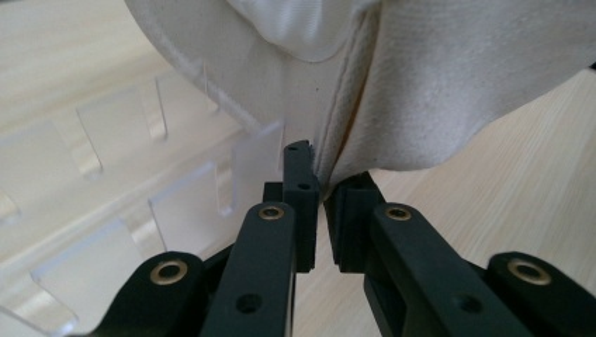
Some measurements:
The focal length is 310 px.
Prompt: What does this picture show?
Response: A black two-fingered gripper is at a piece of pale grey fabric above a light wood-grain surface, with a clear slotted piece off to the left.

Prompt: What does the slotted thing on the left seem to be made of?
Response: It looks like clear plastic.

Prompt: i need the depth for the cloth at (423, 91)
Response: That's 0.079 metres.

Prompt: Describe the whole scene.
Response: Black gripper fingers with brass-coloured round fittings reach in from the bottom, their tips at the edge of a folded, pale grey cloth item. To the left is a see-through piece with a row of rectangular tabs and slots. The surface behind has a light wood grain.

